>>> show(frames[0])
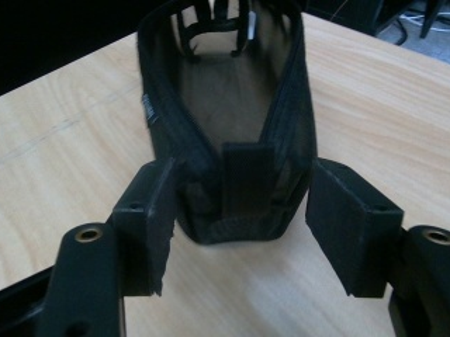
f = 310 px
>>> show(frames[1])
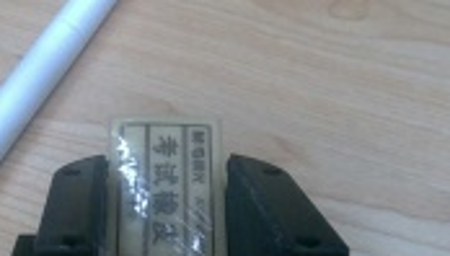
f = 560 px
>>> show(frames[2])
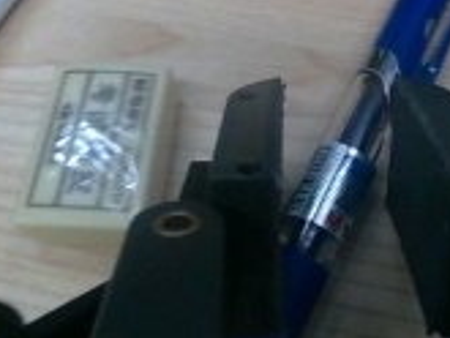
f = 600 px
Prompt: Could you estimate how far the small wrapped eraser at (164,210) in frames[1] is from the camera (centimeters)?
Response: About 10.7 cm

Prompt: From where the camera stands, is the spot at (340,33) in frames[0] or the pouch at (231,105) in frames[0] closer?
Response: The pouch at (231,105) in frames[0]

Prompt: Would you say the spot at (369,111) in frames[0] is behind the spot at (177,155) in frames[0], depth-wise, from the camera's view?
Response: Yes

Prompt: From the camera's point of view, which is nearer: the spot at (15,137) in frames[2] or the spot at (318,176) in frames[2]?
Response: The spot at (318,176) in frames[2]

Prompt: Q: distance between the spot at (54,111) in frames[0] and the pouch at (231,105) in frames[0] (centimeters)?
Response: About 14.8 cm

